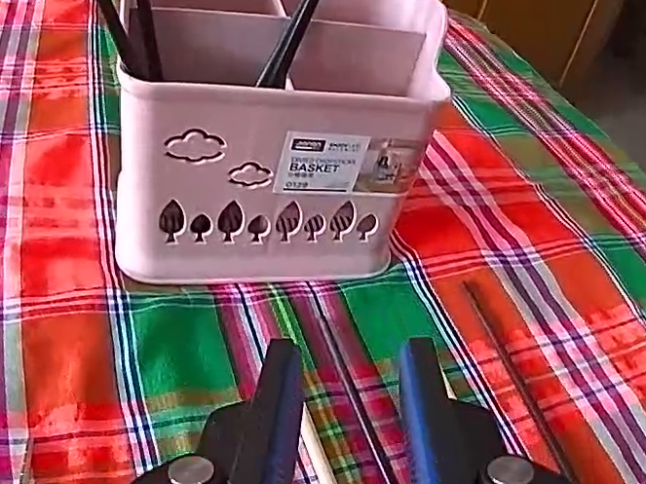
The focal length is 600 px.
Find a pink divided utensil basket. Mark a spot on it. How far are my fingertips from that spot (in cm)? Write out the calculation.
Where the fingertips would meet: pixel (355, 357), depth ≈ 13.1 cm
Pink divided utensil basket: pixel (242, 181), depth ≈ 26.2 cm
Forward = object depth − fingertip depth = 26.2 − 13.1 = 13.1 cm
Right of the fingertips ≈ -5.0 cm
Down from the fingertips ≈ -4.3 cm
Straight-line distance = √(forward² + right² + down²) = √(13.1² + (-5.0)² + (-4.3)²) = 14.7 cm
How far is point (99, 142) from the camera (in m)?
0.34
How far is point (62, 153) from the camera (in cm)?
32.5
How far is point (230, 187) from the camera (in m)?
0.26
